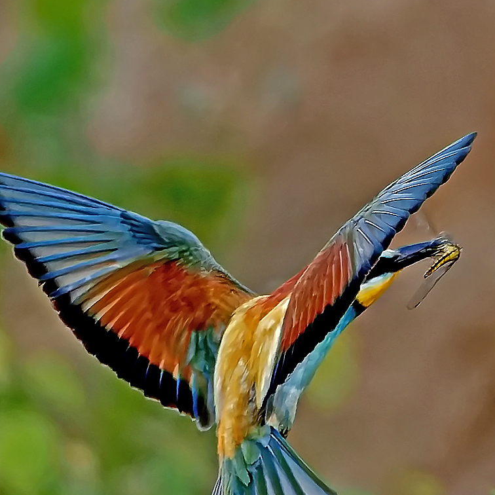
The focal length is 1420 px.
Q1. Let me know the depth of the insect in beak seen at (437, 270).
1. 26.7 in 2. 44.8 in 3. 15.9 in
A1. 1

